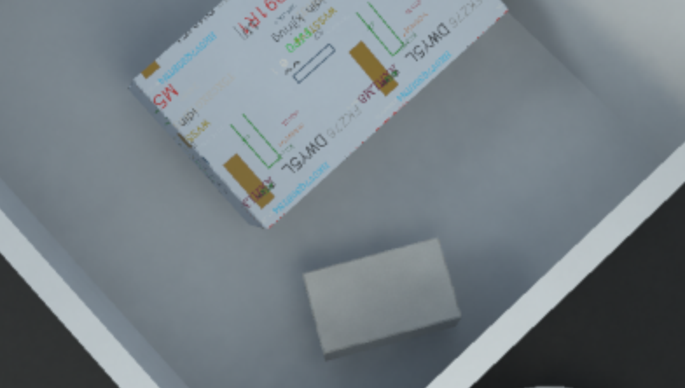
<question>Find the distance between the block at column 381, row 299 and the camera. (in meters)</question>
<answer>about 0.60 m</answer>
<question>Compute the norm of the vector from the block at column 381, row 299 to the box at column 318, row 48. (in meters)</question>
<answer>about 0.13 m</answer>
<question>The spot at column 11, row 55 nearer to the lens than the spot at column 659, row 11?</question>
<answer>nope</answer>
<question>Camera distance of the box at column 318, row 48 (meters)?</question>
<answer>about 0.59 m</answer>
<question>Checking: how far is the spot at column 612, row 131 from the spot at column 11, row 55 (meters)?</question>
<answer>about 0.35 m</answer>
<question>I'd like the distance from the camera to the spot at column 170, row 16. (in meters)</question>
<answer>about 0.68 m</answer>
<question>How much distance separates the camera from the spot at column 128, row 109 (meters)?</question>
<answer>about 0.67 m</answer>
